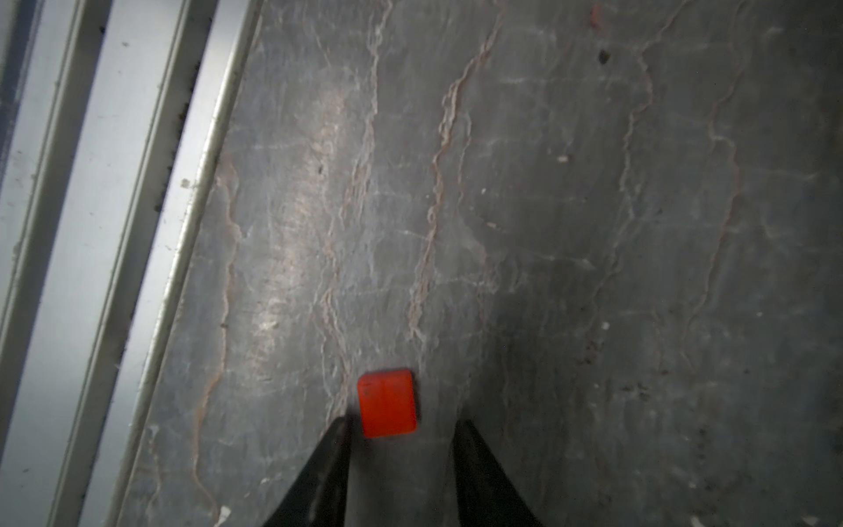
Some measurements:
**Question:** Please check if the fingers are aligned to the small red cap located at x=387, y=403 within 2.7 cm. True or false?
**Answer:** True.

